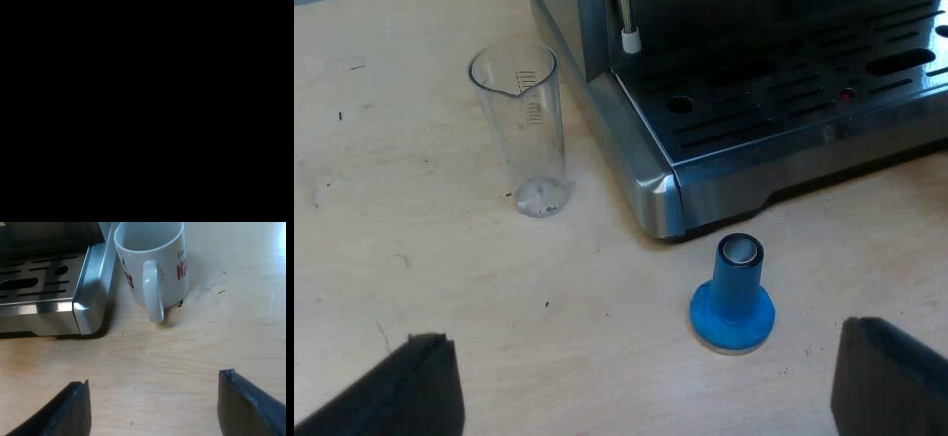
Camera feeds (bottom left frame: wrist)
(1) Let me know the depth of the point at (227, 385). A rough figure will do.
Solution: Roughly 10 centimeters
(2) From the camera, how far is the point at (183, 320)? A rough figure will do.
Solution: Roughly 35 centimeters
(3) What distance is there between the point at (140, 272) and the white mug @ (154, 262)? A rough figure will do.
Solution: Roughly 2 centimeters
(4) please estimate depth for the white mug @ (154, 262)
A rough figure will do.
Solution: Roughly 30 centimeters
(5) Depth to the point at (25, 316), please. A rough figure will do.
Solution: Roughly 33 centimeters
(6) Of the two, the point at (140, 272) and the point at (61, 419), which is closest to the camera?
Solution: The point at (61, 419)
(7) Kindly provide the distance between the point at (227, 385) and the point at (178, 292). A rough figure will do.
Solution: Roughly 26 centimeters
(8) How far would I have to move to get from the point at (183, 320) to the point at (61, 419) in a straight line? A rough figure will do.
Solution: Roughly 28 centimeters
